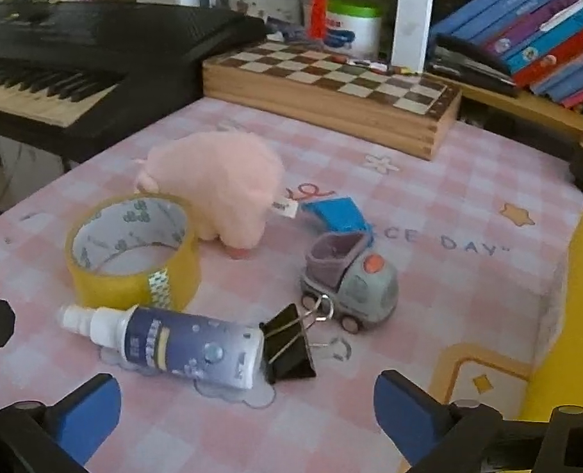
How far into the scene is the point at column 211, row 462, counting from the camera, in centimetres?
Approx. 20.7 cm
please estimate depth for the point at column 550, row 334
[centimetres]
Approx. 24.9 cm
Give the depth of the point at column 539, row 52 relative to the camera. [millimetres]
Approx. 533 mm
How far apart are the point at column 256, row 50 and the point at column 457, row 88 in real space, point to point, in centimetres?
Approx. 25.0 cm
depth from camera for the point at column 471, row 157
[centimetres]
Approx. 47.8 cm
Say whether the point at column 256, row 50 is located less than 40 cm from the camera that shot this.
No
